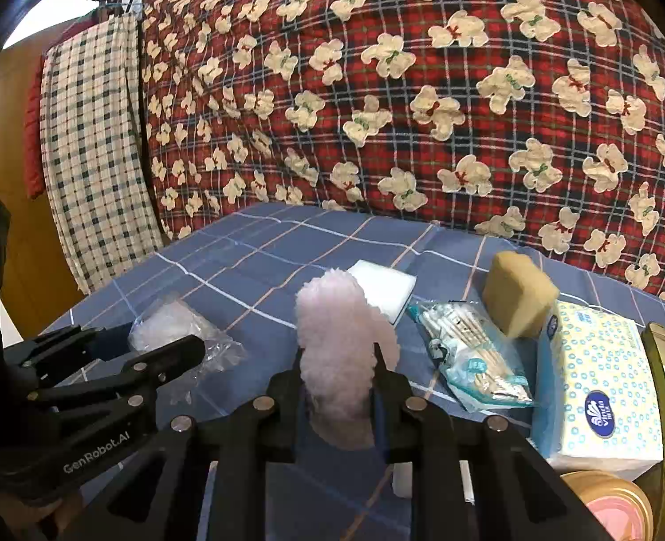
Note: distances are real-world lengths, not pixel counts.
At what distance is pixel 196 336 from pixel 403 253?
256 mm

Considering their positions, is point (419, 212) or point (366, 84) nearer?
point (366, 84)

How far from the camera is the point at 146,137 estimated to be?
66.2cm

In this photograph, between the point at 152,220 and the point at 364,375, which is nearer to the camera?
the point at 364,375

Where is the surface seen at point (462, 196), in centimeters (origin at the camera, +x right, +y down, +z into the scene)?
(18.2, -10.6, 34.2)

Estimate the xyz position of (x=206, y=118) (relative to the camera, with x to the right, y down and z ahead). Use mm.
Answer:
(-317, -386, 559)

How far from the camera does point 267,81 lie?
389 mm

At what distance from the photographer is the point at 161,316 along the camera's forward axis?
0.15 metres

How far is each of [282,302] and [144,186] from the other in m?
0.78

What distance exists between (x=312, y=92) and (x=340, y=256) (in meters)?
0.27

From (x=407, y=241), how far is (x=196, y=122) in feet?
2.06

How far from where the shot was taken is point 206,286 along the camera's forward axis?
298mm

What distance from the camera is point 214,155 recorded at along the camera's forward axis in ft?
1.99

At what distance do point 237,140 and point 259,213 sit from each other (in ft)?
0.67

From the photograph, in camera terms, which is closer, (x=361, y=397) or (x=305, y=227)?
(x=361, y=397)

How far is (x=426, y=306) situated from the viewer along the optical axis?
21.5 cm

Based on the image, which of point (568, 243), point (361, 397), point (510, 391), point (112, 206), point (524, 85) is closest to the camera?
point (361, 397)

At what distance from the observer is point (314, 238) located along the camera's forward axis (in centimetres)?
38.4

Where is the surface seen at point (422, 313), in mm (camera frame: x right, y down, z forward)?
(74, 35, 213)

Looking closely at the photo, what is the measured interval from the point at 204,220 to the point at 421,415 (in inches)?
31.45

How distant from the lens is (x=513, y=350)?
15.1 centimetres

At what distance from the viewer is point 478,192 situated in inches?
12.80

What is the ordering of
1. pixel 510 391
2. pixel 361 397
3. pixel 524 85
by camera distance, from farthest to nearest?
pixel 524 85 → pixel 510 391 → pixel 361 397
